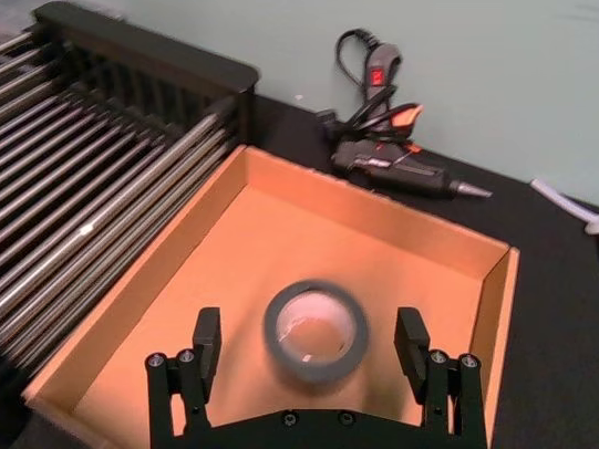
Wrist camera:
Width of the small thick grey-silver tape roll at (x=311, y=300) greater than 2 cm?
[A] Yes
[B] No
[A] Yes
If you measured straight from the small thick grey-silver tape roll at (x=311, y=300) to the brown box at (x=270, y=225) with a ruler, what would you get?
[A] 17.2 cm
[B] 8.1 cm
[B] 8.1 cm
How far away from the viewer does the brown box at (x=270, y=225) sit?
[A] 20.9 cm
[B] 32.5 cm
[B] 32.5 cm
